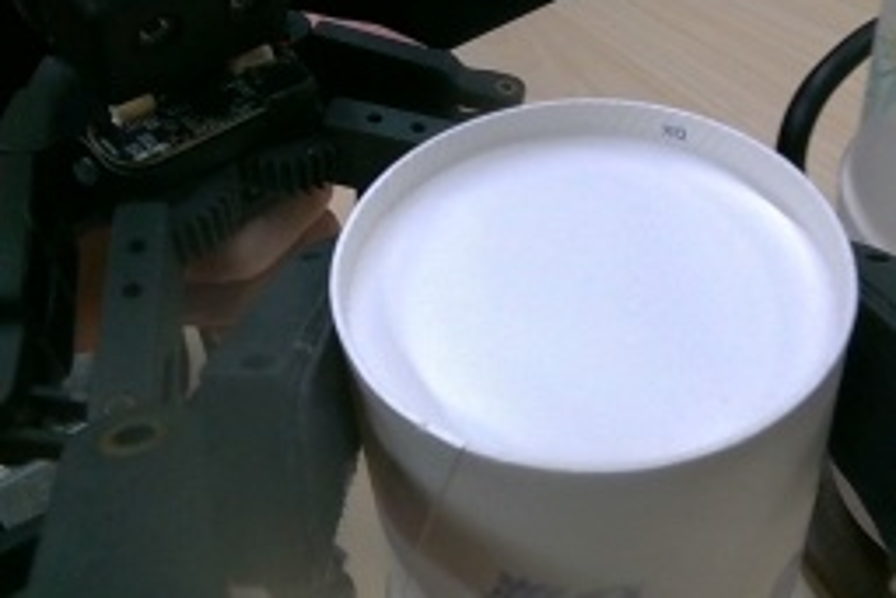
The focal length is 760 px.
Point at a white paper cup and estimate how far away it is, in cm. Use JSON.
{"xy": [596, 285], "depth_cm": 8.2}
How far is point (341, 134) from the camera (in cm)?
17.0
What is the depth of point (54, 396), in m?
0.12
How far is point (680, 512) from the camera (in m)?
0.07
